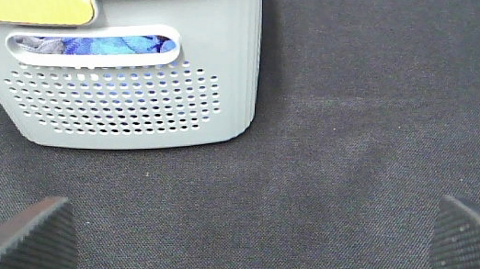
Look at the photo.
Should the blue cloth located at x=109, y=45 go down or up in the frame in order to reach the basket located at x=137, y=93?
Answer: down
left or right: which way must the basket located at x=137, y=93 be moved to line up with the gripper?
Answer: right
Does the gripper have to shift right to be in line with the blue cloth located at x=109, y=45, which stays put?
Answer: No.
